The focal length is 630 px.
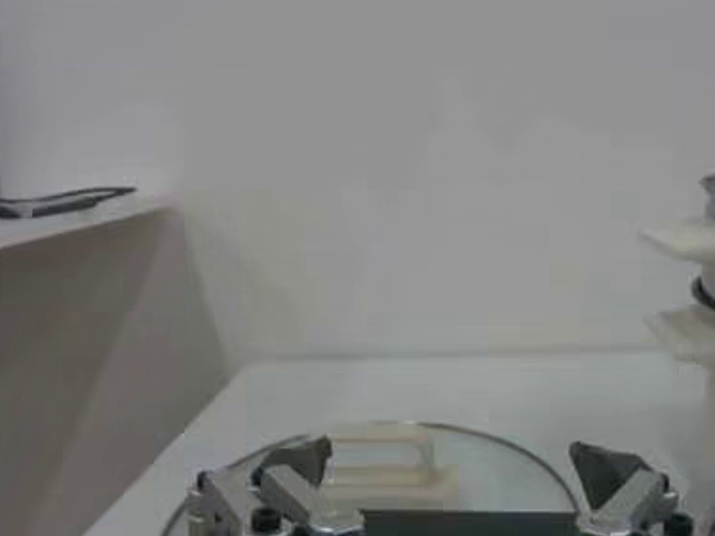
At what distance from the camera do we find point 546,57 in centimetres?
66.2

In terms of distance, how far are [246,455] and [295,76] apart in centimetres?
41.1

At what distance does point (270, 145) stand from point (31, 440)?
51.1cm

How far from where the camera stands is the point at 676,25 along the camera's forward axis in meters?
0.630

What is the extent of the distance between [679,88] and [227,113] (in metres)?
0.499

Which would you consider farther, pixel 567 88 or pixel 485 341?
pixel 485 341

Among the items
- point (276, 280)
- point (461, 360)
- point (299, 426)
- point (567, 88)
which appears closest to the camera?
point (299, 426)

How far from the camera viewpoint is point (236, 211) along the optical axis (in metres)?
0.758

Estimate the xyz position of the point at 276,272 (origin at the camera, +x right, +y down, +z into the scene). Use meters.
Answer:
(-0.093, 0.006, 0.762)

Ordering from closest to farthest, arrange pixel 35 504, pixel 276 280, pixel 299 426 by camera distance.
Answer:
pixel 299 426 < pixel 276 280 < pixel 35 504

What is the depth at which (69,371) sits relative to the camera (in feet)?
2.748

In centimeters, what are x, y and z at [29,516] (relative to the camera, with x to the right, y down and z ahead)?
(-44.5, 33.9, 89.0)

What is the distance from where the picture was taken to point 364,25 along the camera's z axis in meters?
0.692

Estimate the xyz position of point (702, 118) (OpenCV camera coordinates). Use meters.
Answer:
(0.372, -0.162, 0.642)

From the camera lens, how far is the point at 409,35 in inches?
26.94

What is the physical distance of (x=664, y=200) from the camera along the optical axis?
2.178ft

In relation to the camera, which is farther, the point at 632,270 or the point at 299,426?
the point at 632,270

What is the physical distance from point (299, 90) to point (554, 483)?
0.495 m

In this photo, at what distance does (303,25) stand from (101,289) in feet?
1.313

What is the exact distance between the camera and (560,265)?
2.289 ft

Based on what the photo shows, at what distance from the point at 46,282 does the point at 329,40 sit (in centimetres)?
45.8

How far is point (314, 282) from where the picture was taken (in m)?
0.756

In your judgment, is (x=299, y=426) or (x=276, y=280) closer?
(x=299, y=426)
